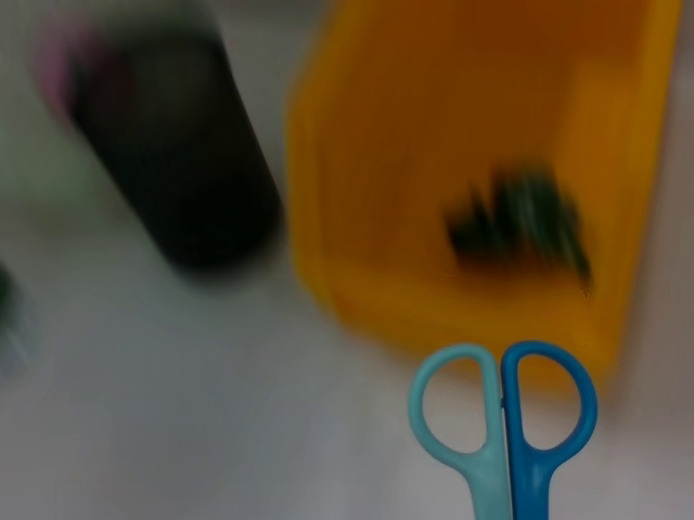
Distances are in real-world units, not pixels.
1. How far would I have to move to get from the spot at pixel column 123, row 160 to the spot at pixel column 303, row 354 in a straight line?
Roughly 0.141 metres
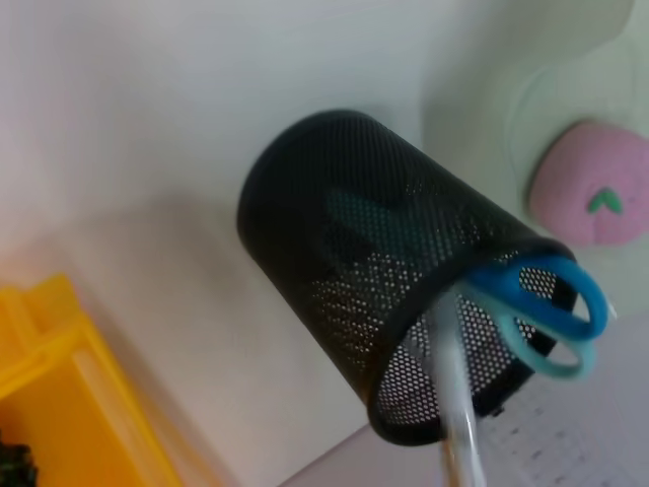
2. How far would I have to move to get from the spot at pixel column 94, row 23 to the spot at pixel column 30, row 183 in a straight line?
Roughly 0.056 metres
